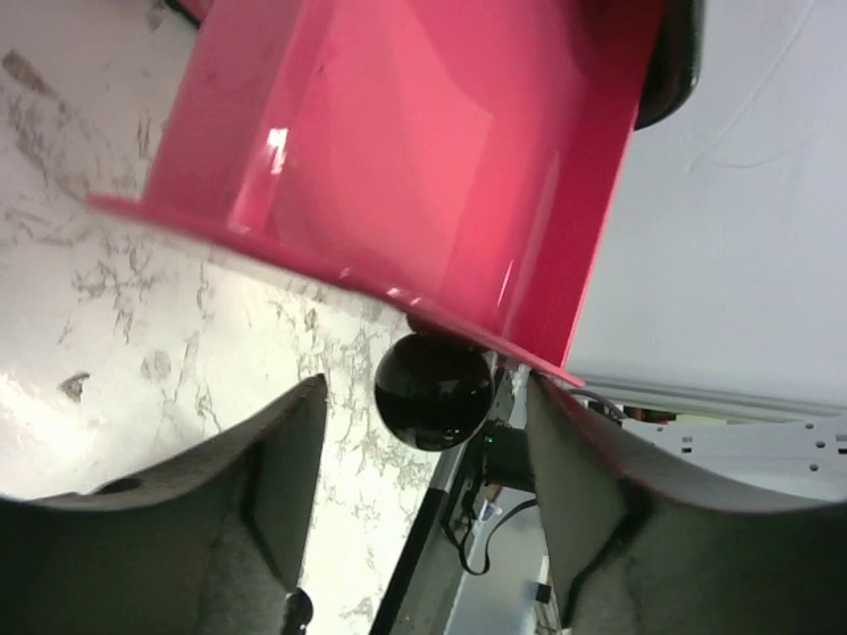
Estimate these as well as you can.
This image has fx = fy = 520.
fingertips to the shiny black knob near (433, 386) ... 10 mm
